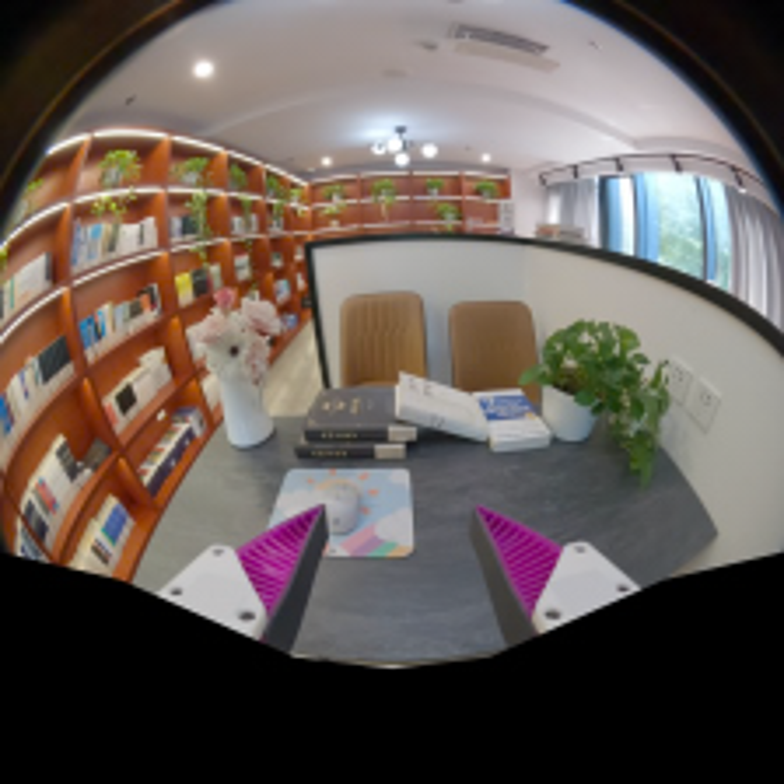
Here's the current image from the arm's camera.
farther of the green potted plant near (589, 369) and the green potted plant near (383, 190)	the green potted plant near (383, 190)
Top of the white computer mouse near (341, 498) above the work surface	0.037 m
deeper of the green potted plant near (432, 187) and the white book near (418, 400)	the green potted plant
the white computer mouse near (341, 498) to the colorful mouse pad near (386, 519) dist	0.085 m
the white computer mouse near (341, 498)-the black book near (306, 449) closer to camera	the white computer mouse
